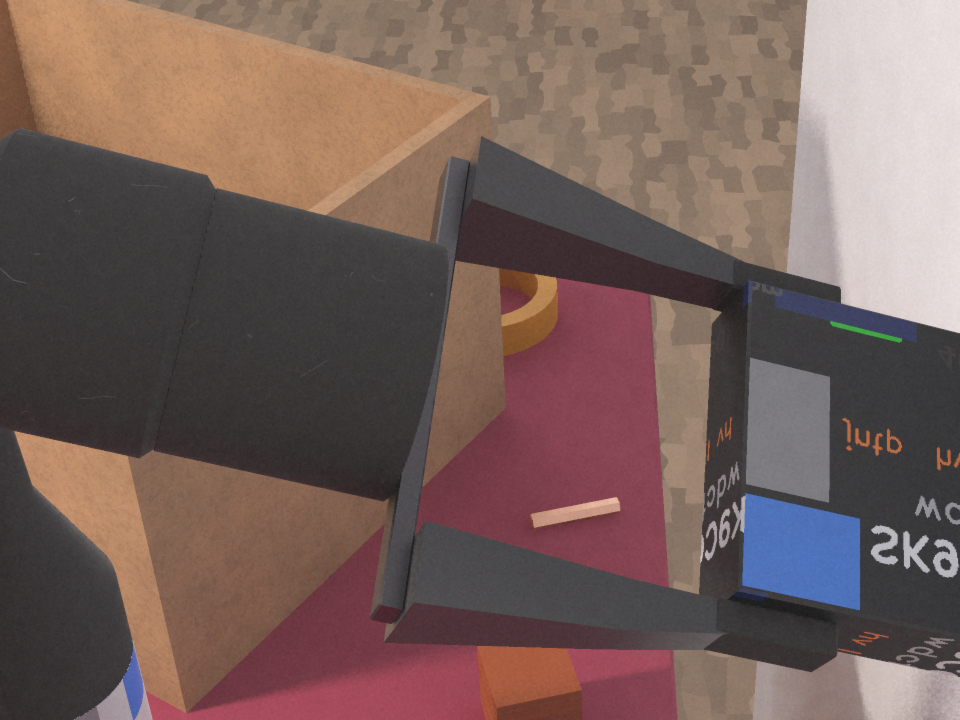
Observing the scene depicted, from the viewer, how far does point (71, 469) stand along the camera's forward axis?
76.6cm

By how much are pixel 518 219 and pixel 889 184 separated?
44.1cm

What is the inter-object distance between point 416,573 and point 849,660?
646mm

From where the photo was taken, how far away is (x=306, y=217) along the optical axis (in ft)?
1.278

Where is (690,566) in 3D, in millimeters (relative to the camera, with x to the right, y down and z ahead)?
(261, 256, 1991)

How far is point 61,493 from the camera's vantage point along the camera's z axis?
784 millimetres

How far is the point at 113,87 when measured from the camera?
1.069 metres

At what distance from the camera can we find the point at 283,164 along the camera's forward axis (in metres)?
1.011

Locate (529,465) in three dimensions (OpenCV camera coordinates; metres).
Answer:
(0.030, 0.064, 0.979)

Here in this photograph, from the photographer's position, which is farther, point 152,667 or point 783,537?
point 152,667

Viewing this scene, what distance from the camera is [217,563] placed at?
813 millimetres

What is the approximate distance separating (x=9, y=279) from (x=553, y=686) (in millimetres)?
477

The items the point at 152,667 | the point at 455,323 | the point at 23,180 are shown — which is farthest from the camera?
the point at 455,323

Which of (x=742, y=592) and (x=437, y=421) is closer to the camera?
(x=742, y=592)

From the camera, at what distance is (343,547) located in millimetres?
911

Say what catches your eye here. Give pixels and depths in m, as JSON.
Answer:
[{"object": "block", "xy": [528, 684], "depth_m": 0.778}]

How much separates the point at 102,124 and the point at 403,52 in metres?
2.187

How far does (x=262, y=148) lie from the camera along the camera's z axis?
1.014 metres
